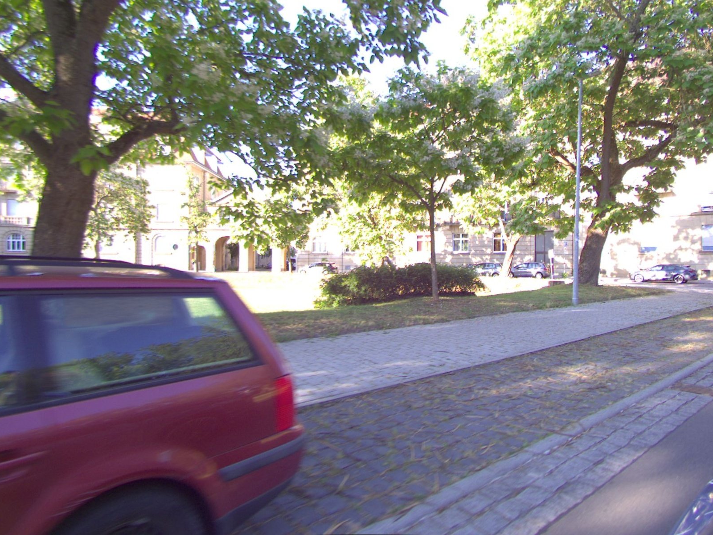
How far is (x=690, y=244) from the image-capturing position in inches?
1455

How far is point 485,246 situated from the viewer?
4847cm

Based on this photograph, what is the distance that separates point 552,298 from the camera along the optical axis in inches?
549

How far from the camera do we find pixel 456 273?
48.3 ft

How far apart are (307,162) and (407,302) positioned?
5135mm

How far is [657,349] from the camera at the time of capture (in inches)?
296

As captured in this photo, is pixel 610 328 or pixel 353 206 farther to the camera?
pixel 353 206

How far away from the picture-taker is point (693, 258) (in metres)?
36.8

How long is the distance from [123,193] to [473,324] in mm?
45267

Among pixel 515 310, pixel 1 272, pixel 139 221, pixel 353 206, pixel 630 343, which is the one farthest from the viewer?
pixel 139 221

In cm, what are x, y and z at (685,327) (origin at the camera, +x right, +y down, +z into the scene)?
(733, 130, 968)

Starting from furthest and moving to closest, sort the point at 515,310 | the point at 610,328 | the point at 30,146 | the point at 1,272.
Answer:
the point at 515,310, the point at 610,328, the point at 30,146, the point at 1,272

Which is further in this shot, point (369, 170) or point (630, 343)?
point (369, 170)

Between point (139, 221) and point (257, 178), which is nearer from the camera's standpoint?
point (257, 178)

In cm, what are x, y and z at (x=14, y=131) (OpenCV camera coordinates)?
(-473, -180, 621)

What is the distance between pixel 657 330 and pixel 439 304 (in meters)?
4.76

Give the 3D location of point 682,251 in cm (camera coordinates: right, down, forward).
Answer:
(2803, -134, 3737)

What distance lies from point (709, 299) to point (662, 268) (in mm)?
22435

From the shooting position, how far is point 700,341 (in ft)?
27.0

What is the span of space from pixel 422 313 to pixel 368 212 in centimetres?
2395

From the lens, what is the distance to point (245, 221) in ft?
35.1

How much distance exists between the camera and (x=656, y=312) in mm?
11848

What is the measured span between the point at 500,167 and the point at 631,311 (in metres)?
5.50
